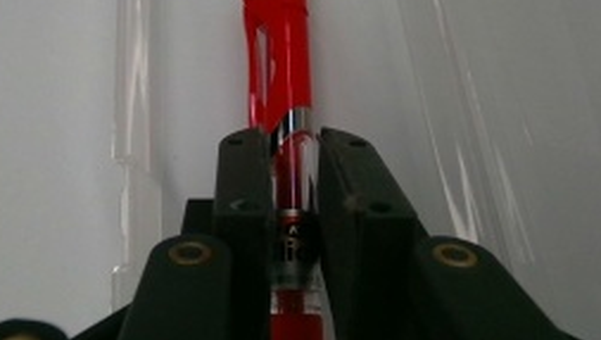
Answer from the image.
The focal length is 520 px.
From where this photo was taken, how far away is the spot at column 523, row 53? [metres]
0.132 m.
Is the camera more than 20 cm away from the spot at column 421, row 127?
No.
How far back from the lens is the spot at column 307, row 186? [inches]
3.7 in.
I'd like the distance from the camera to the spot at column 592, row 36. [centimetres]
13.3 cm.
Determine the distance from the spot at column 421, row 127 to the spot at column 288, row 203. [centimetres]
4.7 cm.
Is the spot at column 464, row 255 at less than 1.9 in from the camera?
No.
